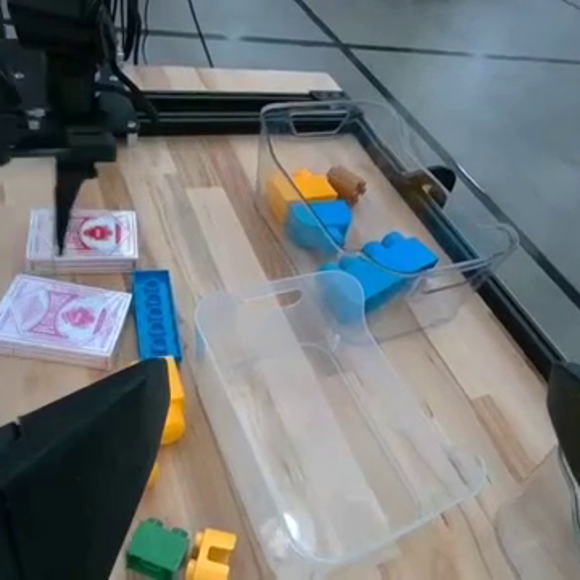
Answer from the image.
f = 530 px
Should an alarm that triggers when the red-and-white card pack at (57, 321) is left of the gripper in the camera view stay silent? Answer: no
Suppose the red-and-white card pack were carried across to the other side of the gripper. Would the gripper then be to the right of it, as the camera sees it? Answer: no
